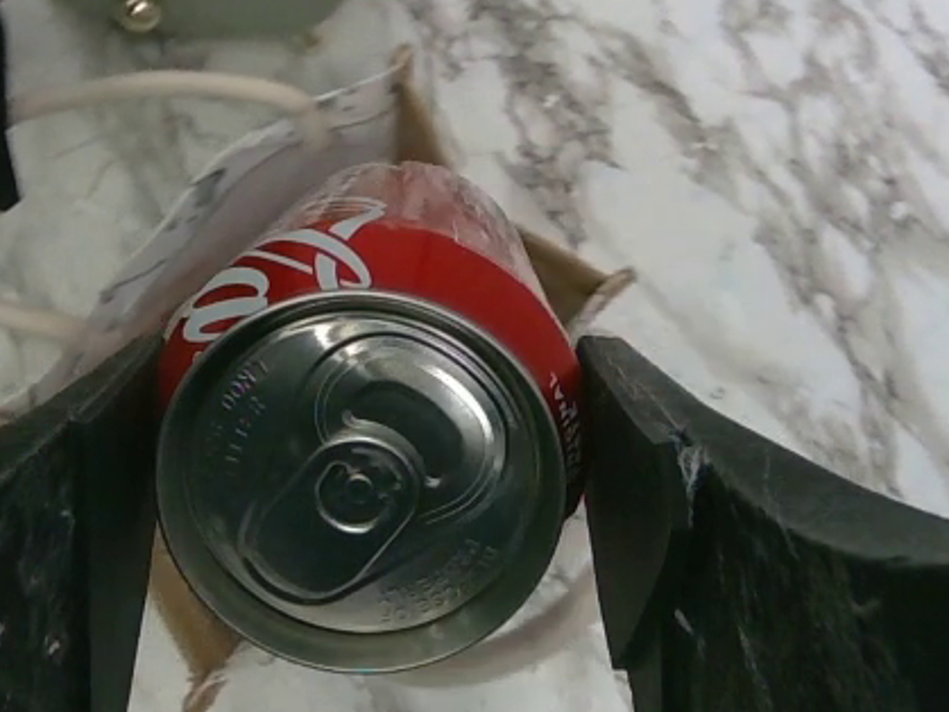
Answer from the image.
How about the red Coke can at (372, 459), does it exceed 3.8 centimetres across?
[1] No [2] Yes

2

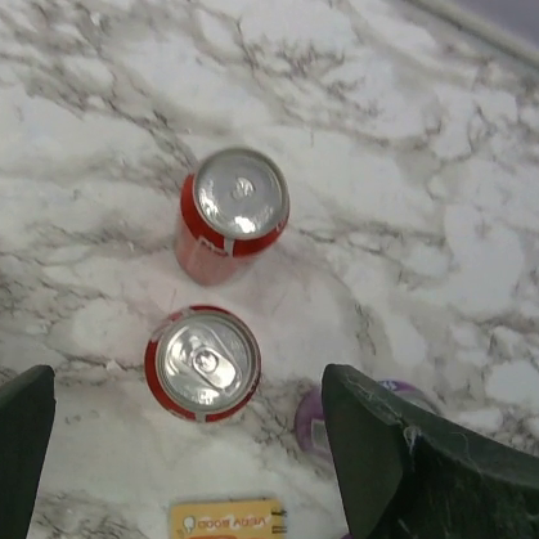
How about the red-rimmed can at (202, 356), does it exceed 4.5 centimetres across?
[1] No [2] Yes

2

